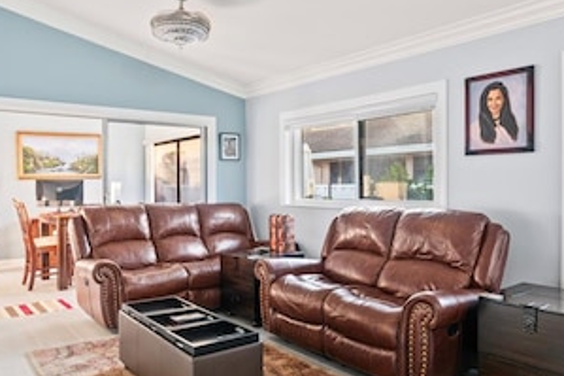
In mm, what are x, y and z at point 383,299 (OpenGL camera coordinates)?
(622, -704, -3120)

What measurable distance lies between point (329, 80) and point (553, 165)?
2243 mm

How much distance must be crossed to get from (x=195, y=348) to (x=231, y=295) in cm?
214

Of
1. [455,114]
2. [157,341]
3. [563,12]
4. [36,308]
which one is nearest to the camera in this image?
[157,341]

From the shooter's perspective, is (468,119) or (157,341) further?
(468,119)

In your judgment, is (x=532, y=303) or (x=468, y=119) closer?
(x=532, y=303)

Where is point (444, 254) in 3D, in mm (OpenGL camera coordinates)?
(1048, -440, -3306)

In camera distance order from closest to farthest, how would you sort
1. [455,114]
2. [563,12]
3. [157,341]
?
[157,341] < [563,12] < [455,114]

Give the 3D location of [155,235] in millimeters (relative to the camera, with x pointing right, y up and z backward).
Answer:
(-1257, -467, -4681)

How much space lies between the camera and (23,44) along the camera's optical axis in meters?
4.43

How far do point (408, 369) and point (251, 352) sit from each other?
2.91 ft

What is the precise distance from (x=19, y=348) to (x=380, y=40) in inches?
148

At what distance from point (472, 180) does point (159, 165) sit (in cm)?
558

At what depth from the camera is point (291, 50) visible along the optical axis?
461cm

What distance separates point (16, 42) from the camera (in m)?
4.39

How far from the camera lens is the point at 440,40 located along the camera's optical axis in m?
3.90

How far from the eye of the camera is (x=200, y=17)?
3404mm

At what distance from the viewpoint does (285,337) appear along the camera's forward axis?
353 cm

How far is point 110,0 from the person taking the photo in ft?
13.3

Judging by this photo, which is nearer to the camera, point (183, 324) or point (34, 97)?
point (183, 324)

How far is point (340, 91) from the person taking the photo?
15.7ft

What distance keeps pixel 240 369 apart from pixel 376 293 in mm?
1215

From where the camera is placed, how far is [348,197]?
16.2ft
